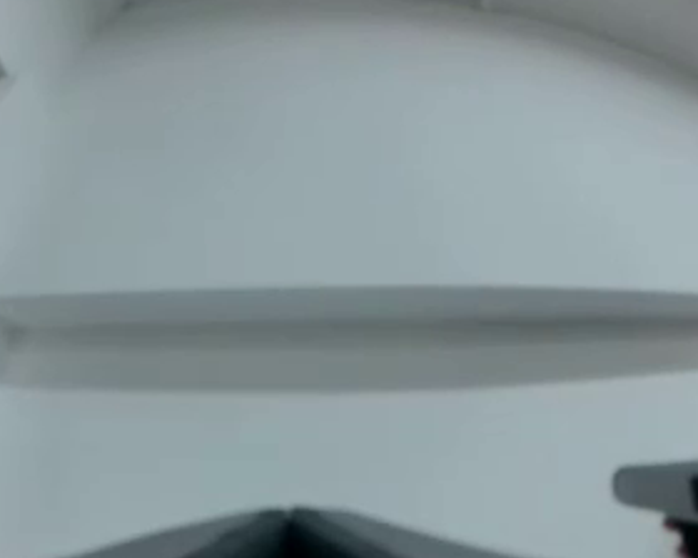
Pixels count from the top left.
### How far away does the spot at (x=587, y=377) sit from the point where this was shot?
It's 32.4 inches away.

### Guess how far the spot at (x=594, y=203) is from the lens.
Its depth is about 36.2 inches.

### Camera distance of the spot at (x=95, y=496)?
21.1 inches from the camera.

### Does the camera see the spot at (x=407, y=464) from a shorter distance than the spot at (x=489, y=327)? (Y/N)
Y

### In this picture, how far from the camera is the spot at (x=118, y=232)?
Roughly 26.9 inches.

